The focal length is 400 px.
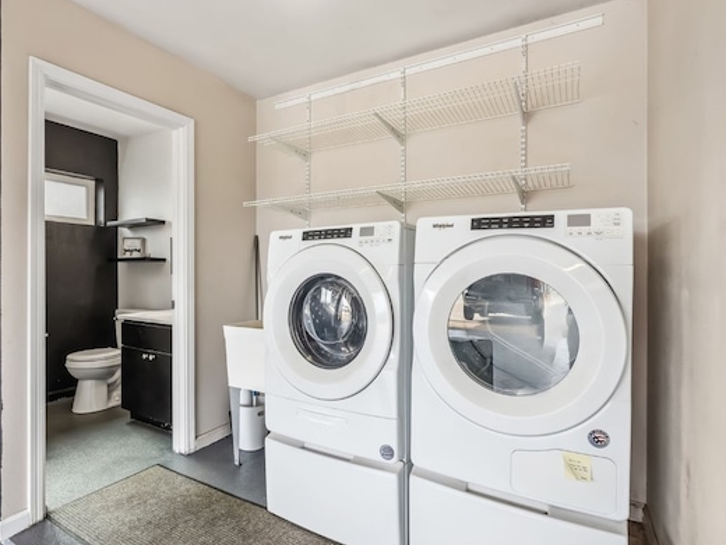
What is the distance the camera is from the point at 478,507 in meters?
1.32

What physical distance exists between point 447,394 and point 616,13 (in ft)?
6.07

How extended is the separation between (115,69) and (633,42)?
240 cm

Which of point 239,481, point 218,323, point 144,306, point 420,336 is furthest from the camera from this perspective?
point 144,306

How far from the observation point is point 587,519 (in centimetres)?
123

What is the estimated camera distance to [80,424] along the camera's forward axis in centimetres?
268

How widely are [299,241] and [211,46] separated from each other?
1.30 m

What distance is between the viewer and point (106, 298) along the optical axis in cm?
361

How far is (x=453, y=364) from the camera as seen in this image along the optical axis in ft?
4.55

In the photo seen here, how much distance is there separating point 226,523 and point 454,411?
44.3 inches

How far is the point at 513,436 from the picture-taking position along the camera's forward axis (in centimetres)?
128

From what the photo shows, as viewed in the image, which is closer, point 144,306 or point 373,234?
point 373,234

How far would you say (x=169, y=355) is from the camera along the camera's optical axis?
246 centimetres

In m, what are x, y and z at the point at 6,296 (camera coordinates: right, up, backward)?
(-1.44, -0.10, -1.51)

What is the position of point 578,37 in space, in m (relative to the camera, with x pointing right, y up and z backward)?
(0.98, 1.08, -1.97)

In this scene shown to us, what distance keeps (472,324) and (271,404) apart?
0.91m

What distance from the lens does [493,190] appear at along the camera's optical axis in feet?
6.87

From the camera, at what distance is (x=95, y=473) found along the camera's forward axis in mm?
2015

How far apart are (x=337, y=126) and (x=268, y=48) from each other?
0.55 metres

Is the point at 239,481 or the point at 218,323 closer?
the point at 239,481

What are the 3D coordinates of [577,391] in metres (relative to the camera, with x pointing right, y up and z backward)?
(0.62, -0.35, -1.22)

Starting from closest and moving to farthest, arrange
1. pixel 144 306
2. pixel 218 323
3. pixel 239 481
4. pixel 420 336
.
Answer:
pixel 420 336, pixel 239 481, pixel 218 323, pixel 144 306

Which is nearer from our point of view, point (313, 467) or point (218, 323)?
point (313, 467)
